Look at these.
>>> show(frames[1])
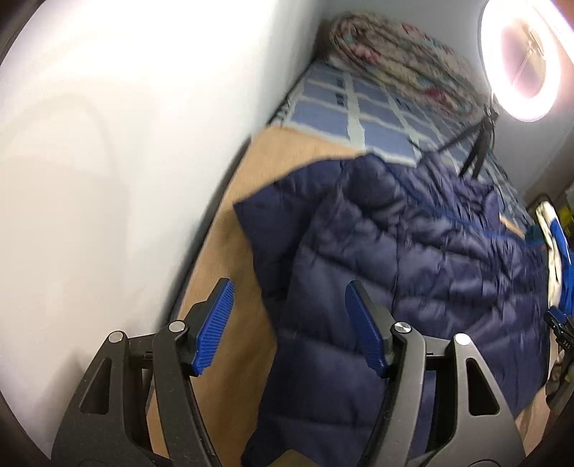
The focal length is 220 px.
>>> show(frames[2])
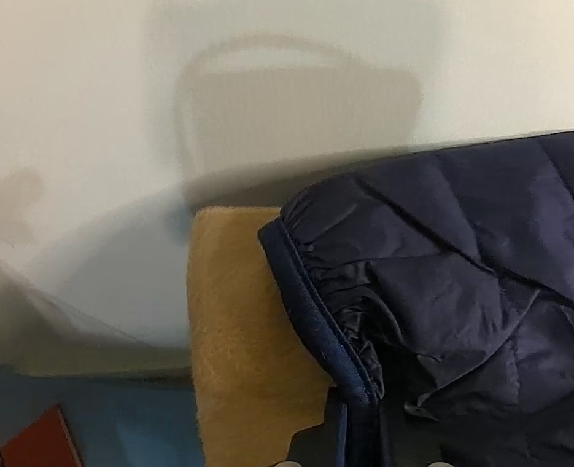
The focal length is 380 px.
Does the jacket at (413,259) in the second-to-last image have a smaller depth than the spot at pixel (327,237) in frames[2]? No
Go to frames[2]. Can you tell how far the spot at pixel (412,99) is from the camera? 0.141 m
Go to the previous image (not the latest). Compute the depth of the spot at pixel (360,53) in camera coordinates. 0.572 m
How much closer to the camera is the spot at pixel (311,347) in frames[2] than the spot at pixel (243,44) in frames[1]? 0.031 m
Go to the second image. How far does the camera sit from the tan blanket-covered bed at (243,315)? 0.131 m
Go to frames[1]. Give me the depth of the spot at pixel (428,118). 0.588 m
